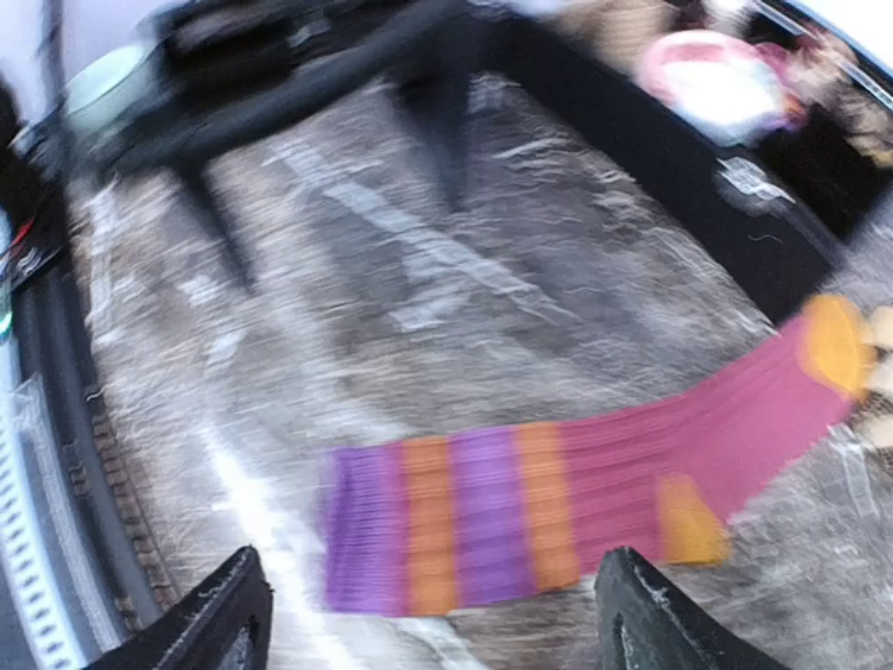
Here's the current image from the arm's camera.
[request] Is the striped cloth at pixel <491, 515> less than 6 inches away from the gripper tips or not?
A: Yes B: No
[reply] A: Yes
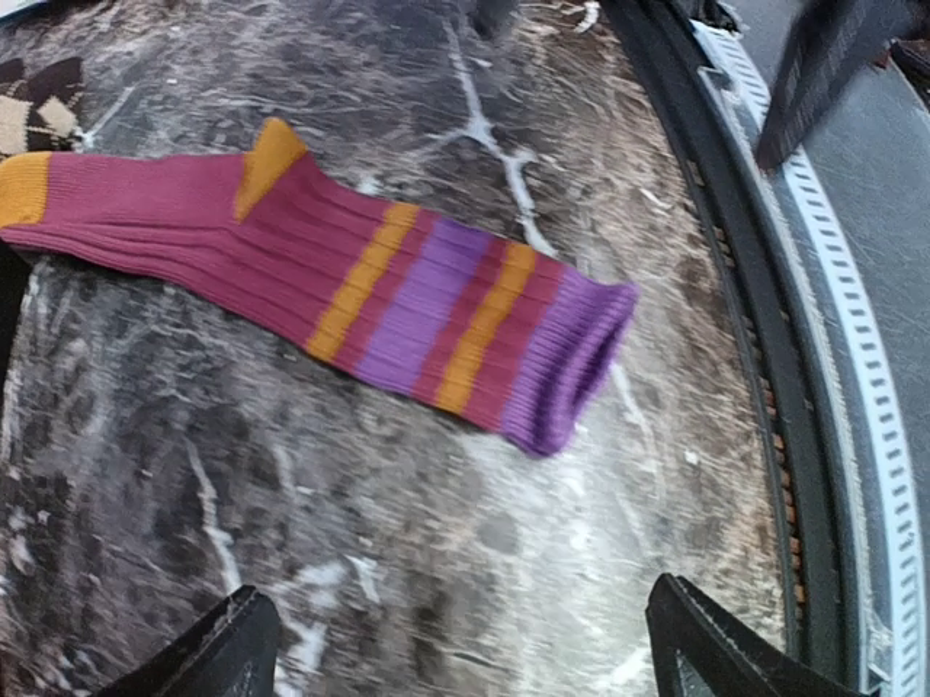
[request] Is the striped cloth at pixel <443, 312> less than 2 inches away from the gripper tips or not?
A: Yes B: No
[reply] B: No
